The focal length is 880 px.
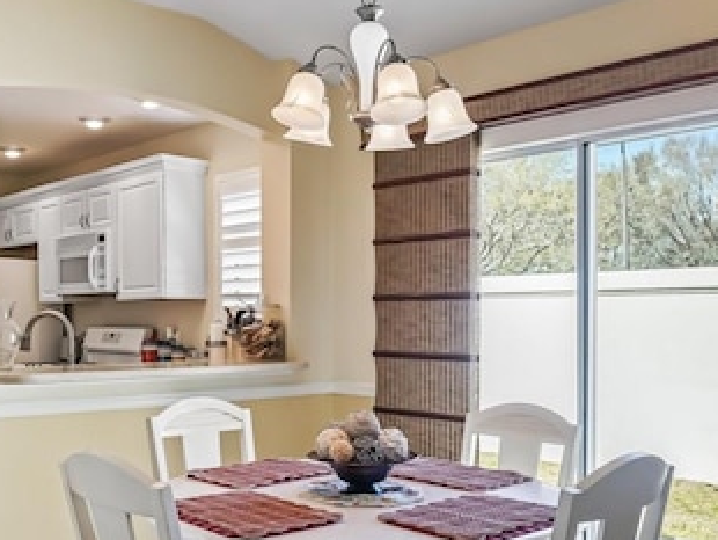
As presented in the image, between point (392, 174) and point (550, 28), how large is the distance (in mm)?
873

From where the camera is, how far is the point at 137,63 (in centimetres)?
379

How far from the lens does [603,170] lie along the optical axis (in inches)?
142

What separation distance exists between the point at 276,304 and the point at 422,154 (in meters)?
1.06

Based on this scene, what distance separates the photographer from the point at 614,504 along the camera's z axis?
1.87 meters

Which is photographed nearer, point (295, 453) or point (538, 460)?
point (538, 460)

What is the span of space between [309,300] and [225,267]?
85 cm

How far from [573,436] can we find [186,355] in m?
2.80

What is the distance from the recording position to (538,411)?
300 centimetres

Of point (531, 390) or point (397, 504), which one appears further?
point (531, 390)

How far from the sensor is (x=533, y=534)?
2056mm

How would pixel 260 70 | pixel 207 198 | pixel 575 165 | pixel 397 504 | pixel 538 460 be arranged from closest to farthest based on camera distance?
1. pixel 397 504
2. pixel 538 460
3. pixel 575 165
4. pixel 260 70
5. pixel 207 198

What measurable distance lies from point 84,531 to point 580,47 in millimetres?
2640

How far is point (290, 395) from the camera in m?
4.23

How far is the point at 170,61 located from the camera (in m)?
3.92

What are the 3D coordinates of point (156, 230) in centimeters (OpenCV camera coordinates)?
(-119, -23, 502)

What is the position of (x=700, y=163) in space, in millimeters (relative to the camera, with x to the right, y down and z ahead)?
(1187, -369, 3351)

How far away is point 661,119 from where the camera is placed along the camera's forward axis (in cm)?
334

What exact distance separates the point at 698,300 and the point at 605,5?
1143 mm

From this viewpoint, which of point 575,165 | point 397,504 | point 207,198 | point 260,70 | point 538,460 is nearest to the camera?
point 397,504

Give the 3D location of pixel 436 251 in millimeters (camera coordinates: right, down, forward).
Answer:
(319, -74, 3879)

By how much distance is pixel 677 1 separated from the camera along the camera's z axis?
333cm

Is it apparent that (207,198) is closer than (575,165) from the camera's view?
No
